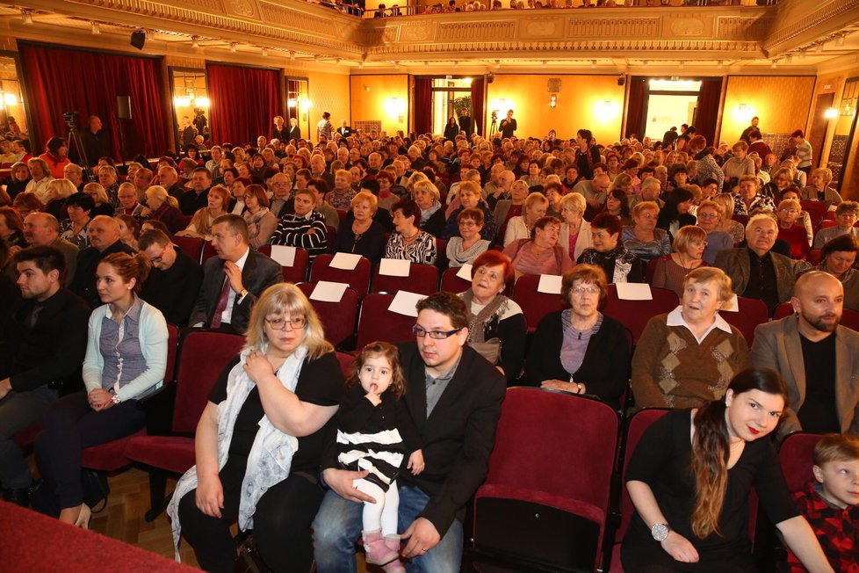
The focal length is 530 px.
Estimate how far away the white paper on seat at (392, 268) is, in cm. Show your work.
Edge pixels: (379, 266), (410, 269)
True size ≈ 23.7 cm
Size in the image = √((410 − 379)² + (269 − 266)²) = 31 px
Depth = focal length × true size ÷ size in the image = 530 × 23.7 ÷ 31 = 405.2 cm
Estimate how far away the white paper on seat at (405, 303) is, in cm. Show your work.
Edge pixels: (387, 310), (428, 296)
True size ≈ 26.4 cm
Size in the image = √((428 − 387)² + (310 − 296)²) = 43 px
Depth = focal length × true size ÷ size in the image = 530 × 26.4 ÷ 43 = 325.4 cm
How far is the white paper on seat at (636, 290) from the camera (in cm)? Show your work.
Edge pixels: (616, 291), (651, 292)
True size ≈ 23.1 cm
Size in the image = √((651 − 616)² + (292 − 291)²) = 35 px
Depth = focal length × true size ÷ size in the image = 530 × 23.1 ÷ 35 = 349.8 cm
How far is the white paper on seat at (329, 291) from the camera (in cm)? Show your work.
Edge pixels: (309, 298), (349, 285)
True size ≈ 27.9 cm
Size in the image = √((349 − 309)² + (298 − 285)²) = 42 px
Depth = focal length × true size ÷ size in the image = 530 × 27.9 ÷ 42 = 352.1 cm
